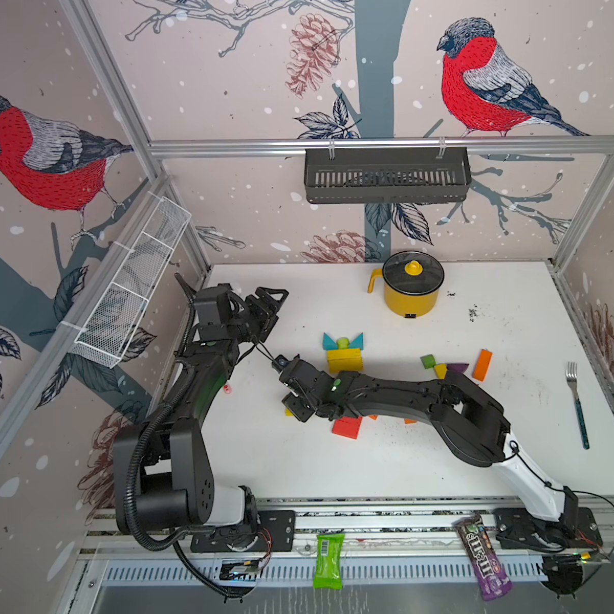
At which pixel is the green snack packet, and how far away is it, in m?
(329, 547), 0.716 m
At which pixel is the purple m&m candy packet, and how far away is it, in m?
(494, 582), 0.682 m
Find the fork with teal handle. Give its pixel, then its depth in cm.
(571, 367), 96.2 cm
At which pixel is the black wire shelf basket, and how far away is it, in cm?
(361, 175), 107.5 cm
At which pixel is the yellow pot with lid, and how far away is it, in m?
(413, 279), 1.101 m
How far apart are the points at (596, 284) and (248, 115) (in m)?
1.067
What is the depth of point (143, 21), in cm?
76.5
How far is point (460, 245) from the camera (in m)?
1.219
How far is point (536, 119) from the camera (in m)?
0.925
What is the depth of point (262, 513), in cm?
76.3
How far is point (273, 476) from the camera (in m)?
0.822
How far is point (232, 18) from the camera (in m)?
0.763
